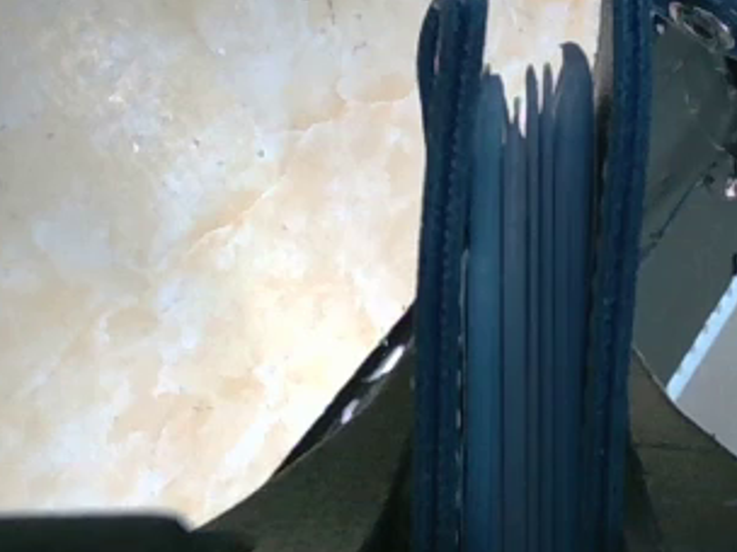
> At what distance from the camera does the spot at (452, 66) appear? In centimetres, please.
Estimated at 7.7 centimetres.
> Compared with the spot at (503, 238), is the spot at (49, 25) closer to the camera?
No
> Next: the spot at (59, 248) or the spot at (706, 119), which is closer to the camera?
Going with the spot at (59, 248).
> Given 60 centimetres, is the spot at (260, 204) nearer the camera than that?
Yes
> How far is it from the spot at (49, 25) over to the spot at (503, 238)? In centimetres, please.
Around 17.6 centimetres, point to point.
> At what distance from the camera does the spot at (112, 323) appear? In centimetres, please.
The spot at (112, 323) sits about 25.3 centimetres away.
